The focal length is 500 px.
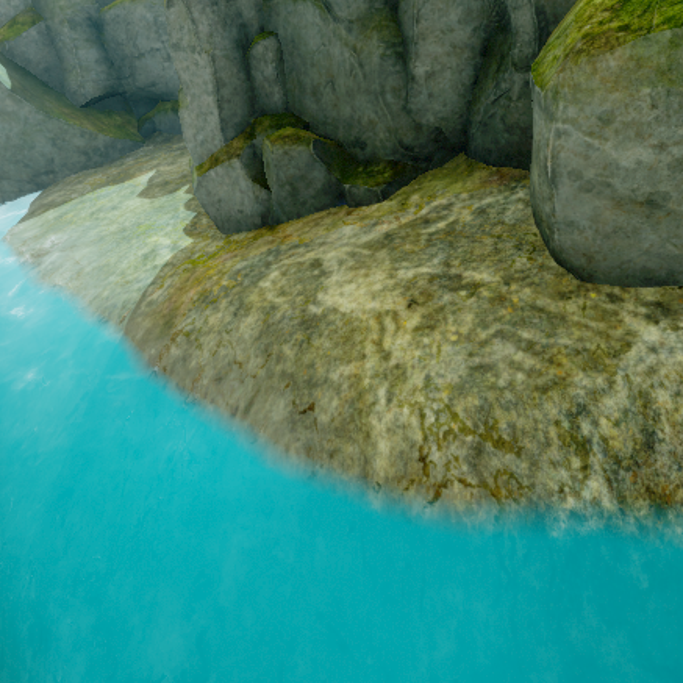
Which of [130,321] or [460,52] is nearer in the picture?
[460,52]

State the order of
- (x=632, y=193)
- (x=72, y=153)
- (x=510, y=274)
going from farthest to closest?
(x=72, y=153), (x=510, y=274), (x=632, y=193)

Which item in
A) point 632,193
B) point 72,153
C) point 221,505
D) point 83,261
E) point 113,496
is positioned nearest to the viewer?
point 632,193

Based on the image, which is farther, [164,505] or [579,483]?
[164,505]

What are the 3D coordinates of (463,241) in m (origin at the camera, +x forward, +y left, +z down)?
(6.91, -1.72, -1.44)

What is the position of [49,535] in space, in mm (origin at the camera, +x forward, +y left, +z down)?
(8180, 4501, 2922)

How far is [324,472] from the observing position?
5.90 m

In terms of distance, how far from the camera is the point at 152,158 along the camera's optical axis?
2043 cm

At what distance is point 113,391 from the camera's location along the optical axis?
876 cm

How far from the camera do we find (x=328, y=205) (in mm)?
9754

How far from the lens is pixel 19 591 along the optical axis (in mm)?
8088

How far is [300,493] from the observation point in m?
6.04

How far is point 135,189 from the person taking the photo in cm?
1689

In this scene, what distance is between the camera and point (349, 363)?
6.09 m

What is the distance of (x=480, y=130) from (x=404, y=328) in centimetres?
420

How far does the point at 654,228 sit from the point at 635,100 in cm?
127

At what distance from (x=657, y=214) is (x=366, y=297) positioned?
3376 millimetres

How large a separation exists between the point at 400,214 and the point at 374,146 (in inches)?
74.7

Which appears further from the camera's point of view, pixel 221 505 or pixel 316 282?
pixel 316 282

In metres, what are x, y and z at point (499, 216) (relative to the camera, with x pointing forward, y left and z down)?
(7.08, -2.30, -1.85)

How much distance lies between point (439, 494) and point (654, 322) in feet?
9.09

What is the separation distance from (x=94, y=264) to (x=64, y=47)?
15.7 meters

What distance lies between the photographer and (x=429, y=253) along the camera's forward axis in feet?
22.7
